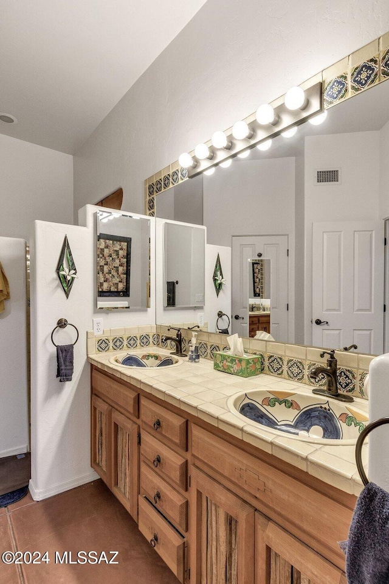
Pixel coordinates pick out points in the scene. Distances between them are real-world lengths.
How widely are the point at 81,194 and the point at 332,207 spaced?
310 centimetres

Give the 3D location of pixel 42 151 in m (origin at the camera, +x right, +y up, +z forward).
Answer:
(-1.73, 1.59, 3.62)

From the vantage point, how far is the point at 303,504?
2.69 ft

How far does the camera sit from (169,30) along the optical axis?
2.16 metres

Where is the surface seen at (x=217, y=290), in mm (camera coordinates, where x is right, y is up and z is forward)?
(139, 11, 1945)

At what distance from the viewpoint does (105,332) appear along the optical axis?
7.29 ft

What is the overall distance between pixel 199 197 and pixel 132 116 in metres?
1.24

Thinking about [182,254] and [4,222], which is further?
[4,222]

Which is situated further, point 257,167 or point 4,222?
point 4,222

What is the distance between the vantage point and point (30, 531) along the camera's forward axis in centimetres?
174

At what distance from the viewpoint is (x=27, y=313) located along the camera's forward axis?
2639 millimetres

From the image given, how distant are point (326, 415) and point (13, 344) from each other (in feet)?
7.82

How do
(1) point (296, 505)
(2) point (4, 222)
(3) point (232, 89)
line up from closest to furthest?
(1) point (296, 505) < (3) point (232, 89) < (2) point (4, 222)

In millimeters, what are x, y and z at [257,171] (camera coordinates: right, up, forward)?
(330, 630, 1667)

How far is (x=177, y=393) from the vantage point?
51.2 inches

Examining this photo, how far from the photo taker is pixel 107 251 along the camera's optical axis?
88.1 inches

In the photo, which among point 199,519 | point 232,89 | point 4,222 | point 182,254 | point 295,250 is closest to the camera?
point 199,519

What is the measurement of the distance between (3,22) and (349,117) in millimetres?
2307

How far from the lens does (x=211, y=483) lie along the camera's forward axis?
3.62ft

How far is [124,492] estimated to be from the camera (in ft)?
5.66

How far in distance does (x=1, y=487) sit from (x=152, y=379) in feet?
5.03

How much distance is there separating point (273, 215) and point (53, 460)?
201 centimetres

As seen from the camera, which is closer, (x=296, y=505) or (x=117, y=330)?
(x=296, y=505)
